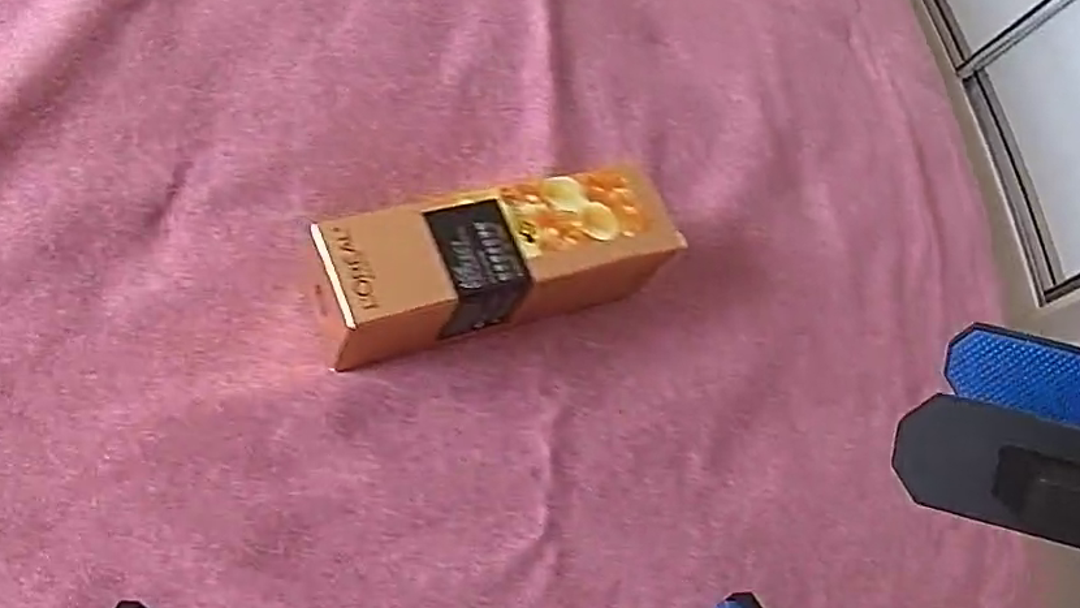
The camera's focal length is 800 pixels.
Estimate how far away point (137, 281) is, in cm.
24.6
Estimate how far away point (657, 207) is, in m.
0.272
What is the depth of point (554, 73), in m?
0.320
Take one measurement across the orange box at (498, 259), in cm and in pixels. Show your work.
True size ≈ 4.5 cm
Opposite edges: (484, 189), (512, 324)
Size in pixels = sqrt((512 - 484)^2 + (324 - 189)^2) = 138 px
